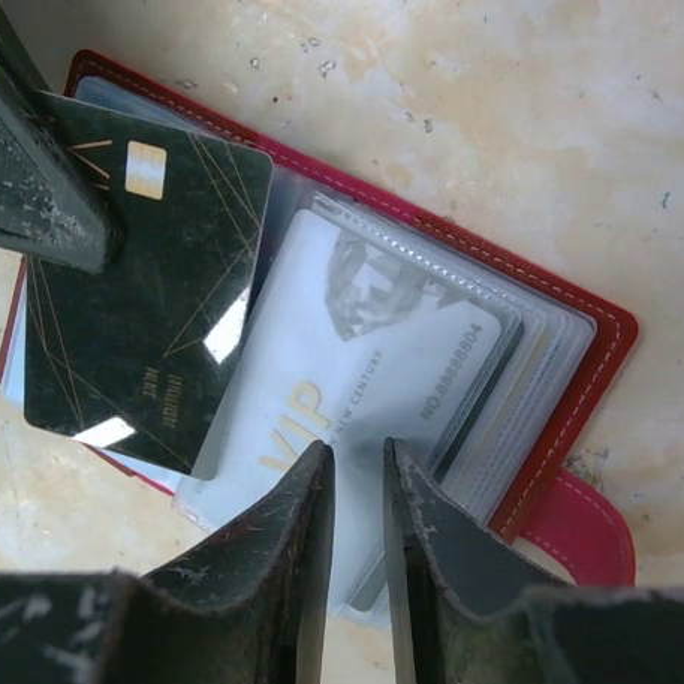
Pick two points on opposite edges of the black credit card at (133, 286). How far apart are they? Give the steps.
True span ≈ 5.3 cm
Endpoints: (29, 268), (248, 306)
Span in the image = √((248 − 29)² + (306 − 268)²) = 222 px
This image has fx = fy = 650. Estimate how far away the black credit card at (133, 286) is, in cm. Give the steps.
Depth = focal length × true span / span in the image = 650 × 5.3 / 222 = 15.5 cm
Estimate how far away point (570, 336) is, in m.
0.14
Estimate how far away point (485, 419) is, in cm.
14.4
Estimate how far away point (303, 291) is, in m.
0.15
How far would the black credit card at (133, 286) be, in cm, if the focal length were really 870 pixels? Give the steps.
Depth = focal length × true span / span in the image = 870 × 5.3 / 222 = 20.8 cm
